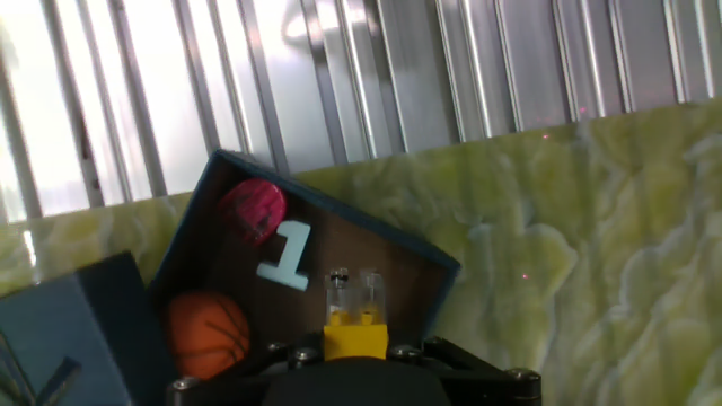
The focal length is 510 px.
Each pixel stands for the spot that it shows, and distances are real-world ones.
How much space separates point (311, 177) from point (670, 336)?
0.903ft

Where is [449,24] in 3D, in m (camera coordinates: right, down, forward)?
(0.056, -0.115, 0.338)

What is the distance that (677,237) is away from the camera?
14.05 inches

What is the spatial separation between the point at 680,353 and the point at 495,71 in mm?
239

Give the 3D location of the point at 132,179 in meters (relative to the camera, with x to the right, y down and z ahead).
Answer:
(-0.149, -0.012, 0.329)

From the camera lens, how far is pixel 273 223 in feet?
1.035

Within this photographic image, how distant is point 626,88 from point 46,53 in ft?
1.244

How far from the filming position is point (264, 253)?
0.329 m

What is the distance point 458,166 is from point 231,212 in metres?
0.151

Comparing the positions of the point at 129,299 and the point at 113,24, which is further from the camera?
the point at 113,24

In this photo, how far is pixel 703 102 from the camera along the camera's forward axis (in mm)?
353

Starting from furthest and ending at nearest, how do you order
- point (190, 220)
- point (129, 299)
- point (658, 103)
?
point (658, 103) → point (190, 220) → point (129, 299)

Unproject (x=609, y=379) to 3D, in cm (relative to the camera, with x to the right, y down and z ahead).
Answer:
(17.2, 12.7, 35.9)

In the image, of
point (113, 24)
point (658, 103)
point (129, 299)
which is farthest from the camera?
point (658, 103)

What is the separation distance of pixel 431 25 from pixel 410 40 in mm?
17

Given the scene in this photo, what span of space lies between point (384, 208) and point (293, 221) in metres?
0.063

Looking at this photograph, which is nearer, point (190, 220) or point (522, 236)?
point (190, 220)

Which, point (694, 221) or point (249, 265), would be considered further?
point (694, 221)

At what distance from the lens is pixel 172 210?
330 millimetres

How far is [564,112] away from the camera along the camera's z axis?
1.138ft

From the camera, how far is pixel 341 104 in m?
0.337

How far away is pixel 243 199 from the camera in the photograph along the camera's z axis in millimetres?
313

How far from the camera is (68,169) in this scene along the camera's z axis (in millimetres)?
326
